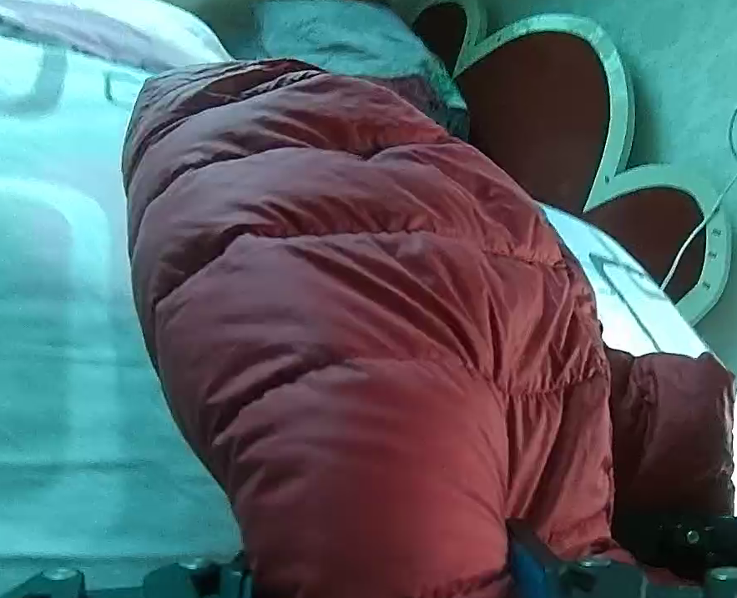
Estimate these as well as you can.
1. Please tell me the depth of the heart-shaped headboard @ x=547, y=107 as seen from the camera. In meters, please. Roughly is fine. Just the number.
1.5
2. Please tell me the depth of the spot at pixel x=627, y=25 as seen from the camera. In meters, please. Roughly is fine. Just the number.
1.5
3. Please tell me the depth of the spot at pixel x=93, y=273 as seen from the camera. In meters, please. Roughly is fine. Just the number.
0.3
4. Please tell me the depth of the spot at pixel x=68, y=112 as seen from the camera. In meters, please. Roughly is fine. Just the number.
0.4
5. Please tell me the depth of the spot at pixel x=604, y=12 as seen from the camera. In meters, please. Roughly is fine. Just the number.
1.5
